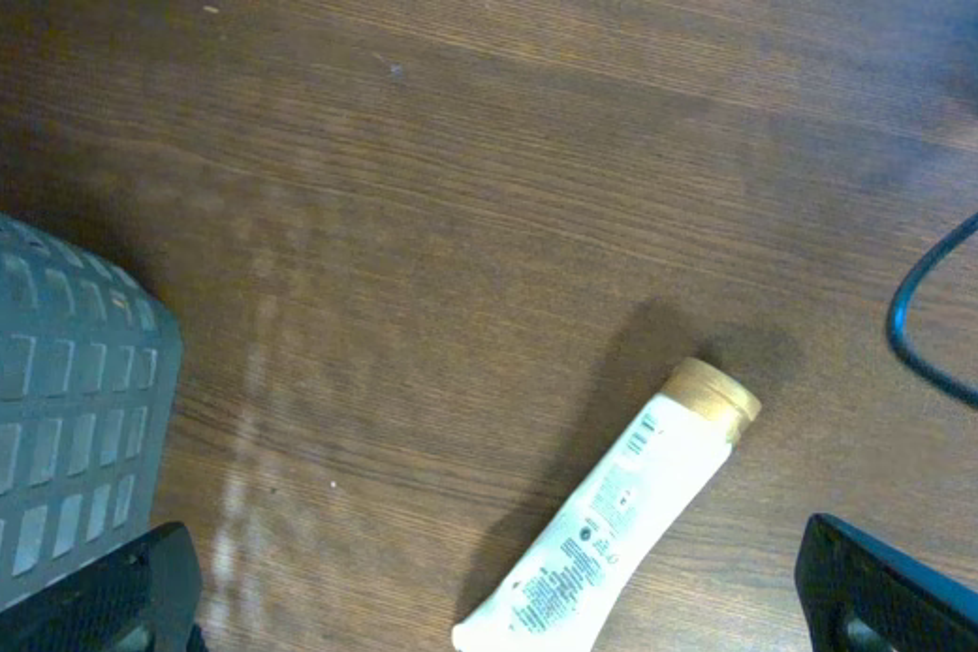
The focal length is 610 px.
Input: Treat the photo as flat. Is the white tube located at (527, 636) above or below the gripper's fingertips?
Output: In the photo, the white tube located at (527, 636) is below the gripper's fingertips.
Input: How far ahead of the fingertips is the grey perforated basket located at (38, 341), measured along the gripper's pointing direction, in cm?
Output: Close to 14.0 cm.
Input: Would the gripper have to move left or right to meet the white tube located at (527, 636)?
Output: Pretty sure it's right.
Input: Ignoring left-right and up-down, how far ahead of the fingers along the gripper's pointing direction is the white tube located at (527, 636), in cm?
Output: Looks like 14.3 cm.
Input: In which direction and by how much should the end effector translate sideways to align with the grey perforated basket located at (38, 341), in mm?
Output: About 179 mm left.
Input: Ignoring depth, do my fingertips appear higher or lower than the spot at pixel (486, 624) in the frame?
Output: In the frame, the fingertips appear higher than the spot at pixel (486, 624).
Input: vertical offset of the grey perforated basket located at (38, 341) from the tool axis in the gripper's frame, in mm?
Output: Shift 32 mm down.
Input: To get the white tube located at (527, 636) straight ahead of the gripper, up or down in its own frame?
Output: The gripper should go down.
